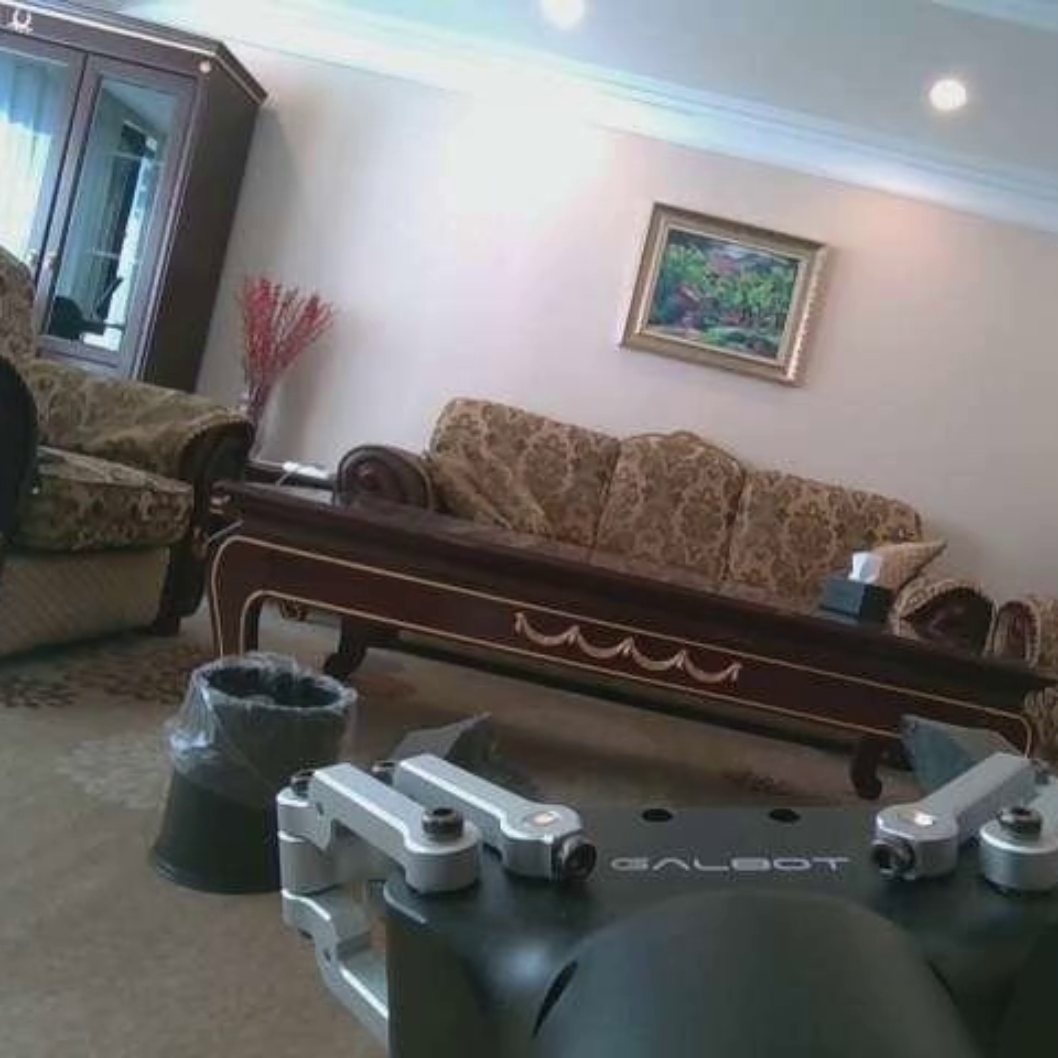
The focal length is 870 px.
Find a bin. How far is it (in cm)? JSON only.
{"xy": [245, 768], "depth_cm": 115.6}
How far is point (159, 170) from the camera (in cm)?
343.0
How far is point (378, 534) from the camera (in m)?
1.68
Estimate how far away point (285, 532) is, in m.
1.70
